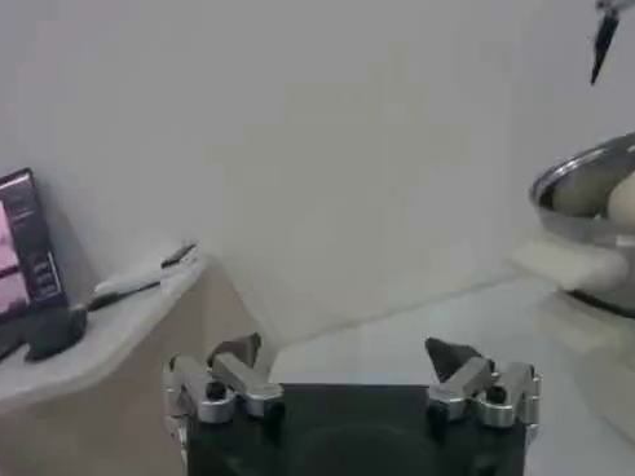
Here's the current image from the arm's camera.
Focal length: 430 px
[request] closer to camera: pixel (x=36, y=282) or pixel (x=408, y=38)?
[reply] Pixel (x=408, y=38).
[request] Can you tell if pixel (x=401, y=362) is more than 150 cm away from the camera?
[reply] no
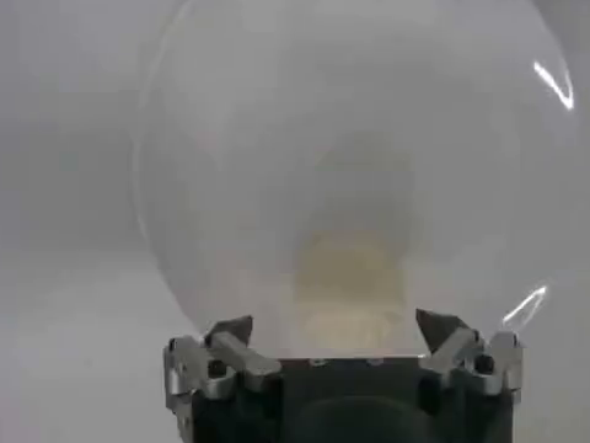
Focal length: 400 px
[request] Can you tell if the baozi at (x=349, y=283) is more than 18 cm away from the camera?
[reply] yes
